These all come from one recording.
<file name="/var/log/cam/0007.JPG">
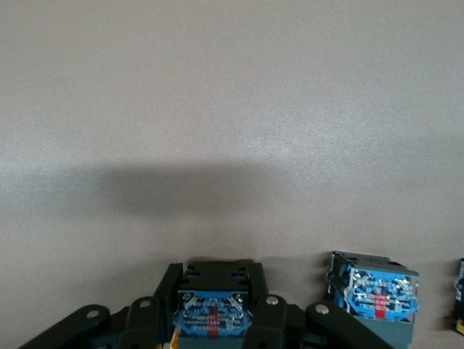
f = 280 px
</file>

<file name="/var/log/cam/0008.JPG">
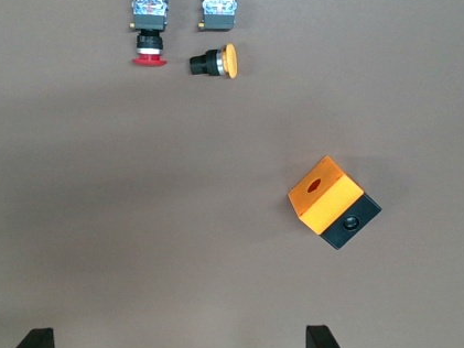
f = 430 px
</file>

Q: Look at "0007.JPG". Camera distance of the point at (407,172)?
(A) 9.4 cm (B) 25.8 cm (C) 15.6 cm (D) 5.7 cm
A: (C)
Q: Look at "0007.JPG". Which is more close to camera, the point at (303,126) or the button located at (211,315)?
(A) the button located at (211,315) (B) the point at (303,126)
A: (A)
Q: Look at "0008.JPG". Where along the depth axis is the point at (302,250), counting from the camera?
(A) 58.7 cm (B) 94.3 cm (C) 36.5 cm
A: (A)
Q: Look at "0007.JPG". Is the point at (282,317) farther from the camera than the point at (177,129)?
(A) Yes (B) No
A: (B)
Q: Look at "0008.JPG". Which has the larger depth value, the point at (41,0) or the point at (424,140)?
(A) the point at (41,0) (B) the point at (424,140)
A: (B)
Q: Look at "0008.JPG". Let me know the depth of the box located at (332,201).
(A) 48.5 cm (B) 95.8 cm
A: (A)
